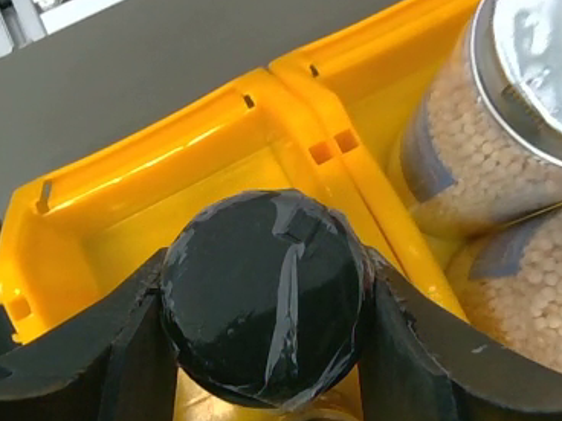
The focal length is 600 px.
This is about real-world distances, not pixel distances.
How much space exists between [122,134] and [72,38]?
0.059 meters

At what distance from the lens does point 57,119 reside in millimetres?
288

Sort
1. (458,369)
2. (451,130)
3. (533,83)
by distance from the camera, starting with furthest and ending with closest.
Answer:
(451,130)
(533,83)
(458,369)

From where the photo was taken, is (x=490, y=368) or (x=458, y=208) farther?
(x=458, y=208)

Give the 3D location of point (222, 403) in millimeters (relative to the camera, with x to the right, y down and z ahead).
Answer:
(-25, 82, 257)

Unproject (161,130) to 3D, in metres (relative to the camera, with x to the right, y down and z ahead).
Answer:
(-0.049, -0.033, 0.244)

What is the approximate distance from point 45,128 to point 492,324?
0.717ft

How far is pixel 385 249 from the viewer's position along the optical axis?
195 millimetres

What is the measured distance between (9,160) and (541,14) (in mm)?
244

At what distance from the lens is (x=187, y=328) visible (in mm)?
109

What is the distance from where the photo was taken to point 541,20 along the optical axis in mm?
130

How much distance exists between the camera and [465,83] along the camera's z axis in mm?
149

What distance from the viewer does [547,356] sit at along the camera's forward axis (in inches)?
6.80

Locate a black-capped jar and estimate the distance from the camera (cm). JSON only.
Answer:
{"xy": [260, 299], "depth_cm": 10.9}

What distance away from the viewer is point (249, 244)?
11.2 cm

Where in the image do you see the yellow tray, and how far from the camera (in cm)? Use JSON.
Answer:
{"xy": [136, 162], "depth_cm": 23.9}

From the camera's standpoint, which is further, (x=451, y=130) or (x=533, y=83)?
(x=451, y=130)

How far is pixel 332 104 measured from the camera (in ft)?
0.674

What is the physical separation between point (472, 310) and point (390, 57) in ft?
0.364
